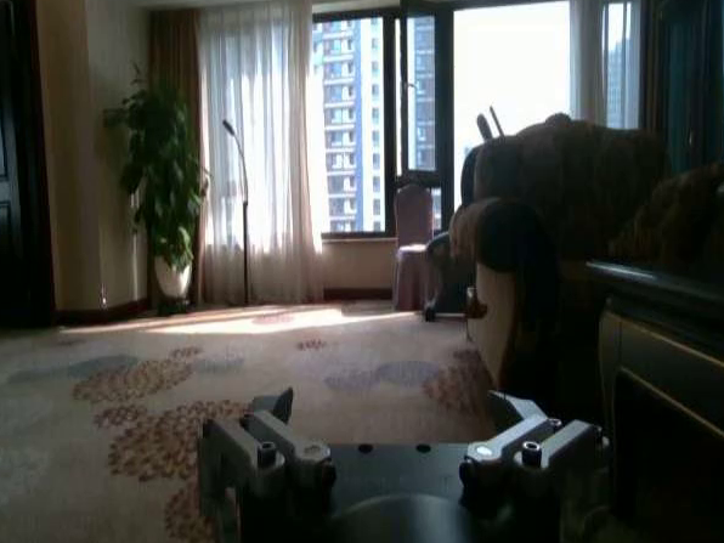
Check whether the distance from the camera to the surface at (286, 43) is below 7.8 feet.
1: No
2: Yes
1
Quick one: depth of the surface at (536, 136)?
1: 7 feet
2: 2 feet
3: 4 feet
1
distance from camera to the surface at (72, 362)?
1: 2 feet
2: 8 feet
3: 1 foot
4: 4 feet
2
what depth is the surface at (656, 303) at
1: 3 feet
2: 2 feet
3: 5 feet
1
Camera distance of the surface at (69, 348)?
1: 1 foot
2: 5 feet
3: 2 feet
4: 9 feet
4
